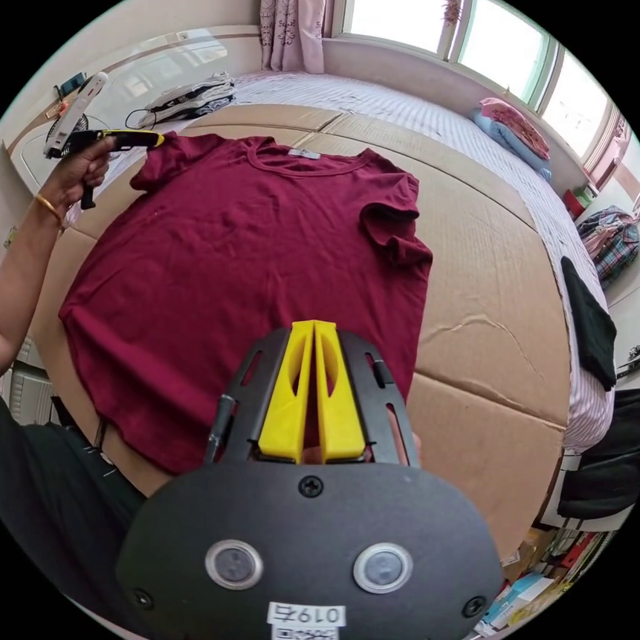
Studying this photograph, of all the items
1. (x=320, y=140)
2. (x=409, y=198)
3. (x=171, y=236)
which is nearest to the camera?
(x=171, y=236)

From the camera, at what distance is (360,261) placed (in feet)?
0.805

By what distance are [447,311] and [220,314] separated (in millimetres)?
271

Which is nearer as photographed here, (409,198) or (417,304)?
(417,304)

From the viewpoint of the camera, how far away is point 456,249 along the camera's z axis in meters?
0.283

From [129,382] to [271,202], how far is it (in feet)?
1.003

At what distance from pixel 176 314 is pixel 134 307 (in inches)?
2.87

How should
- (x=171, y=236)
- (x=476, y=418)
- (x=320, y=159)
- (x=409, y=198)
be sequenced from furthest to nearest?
1. (x=320, y=159)
2. (x=409, y=198)
3. (x=171, y=236)
4. (x=476, y=418)

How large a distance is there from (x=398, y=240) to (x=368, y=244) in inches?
1.67

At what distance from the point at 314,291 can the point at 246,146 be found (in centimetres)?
40.0

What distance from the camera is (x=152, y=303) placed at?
20.6 cm

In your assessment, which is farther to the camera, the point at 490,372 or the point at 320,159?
the point at 320,159

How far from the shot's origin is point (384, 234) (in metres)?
0.264

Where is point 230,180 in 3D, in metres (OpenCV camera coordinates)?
(-0.155, -0.248, 0.299)

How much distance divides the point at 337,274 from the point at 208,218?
0.682 feet

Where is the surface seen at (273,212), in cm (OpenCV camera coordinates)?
(-6.5, -15.3, 26.8)

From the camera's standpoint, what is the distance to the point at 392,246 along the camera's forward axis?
0.240 m

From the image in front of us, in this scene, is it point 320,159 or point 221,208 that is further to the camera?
point 320,159

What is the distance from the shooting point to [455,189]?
1.211 ft

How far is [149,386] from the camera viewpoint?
0.174 m

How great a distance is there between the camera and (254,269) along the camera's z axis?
231 millimetres

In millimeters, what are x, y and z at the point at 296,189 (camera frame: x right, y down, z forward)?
(-35, -207, 292)

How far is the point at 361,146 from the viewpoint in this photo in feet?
1.305
